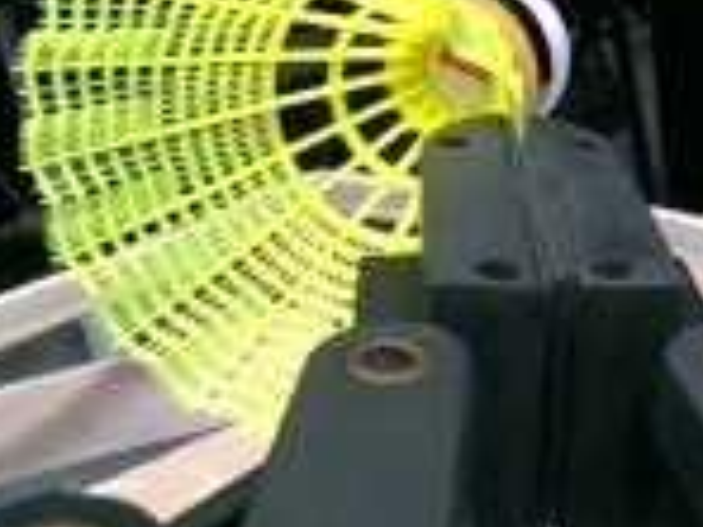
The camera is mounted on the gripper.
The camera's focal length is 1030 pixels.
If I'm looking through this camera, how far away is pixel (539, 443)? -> 8.8 centimeters
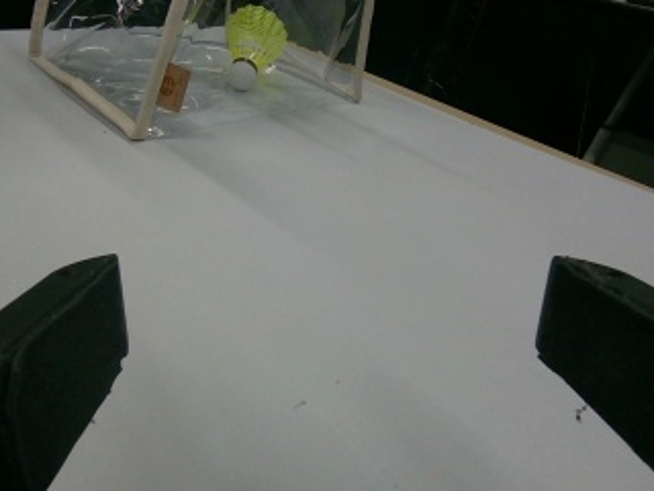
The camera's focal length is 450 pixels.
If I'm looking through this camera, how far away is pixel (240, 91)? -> 43.1 centimeters
